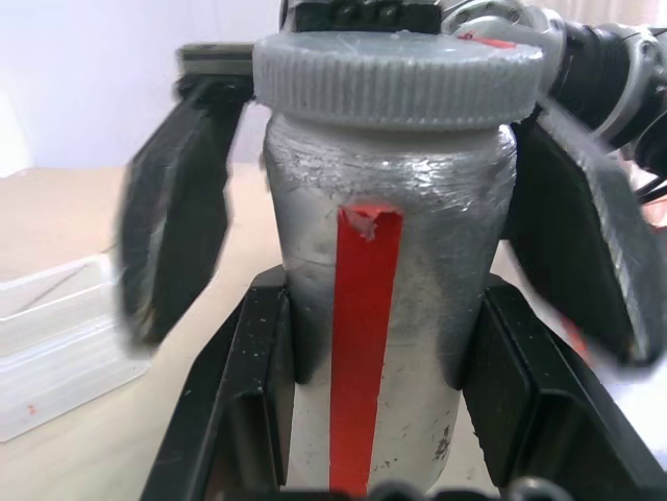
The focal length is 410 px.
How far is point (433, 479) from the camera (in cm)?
9.8
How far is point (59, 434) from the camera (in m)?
0.195
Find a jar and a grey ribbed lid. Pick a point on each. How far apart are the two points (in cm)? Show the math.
Jar: at (387, 314), depth ≈ 6.6 cm
Grey ribbed lid: at (402, 79), depth ≈ 5.3 cm
Difference in the image plane ≈ 3.2 cm
Depth difference = 6.6 − 5.3 = 1.3 cm
Total distance = √(difference in the image plane² + depth difference²) = √(3.2² + 1.3²) = 3.5 cm
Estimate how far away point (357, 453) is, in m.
0.083
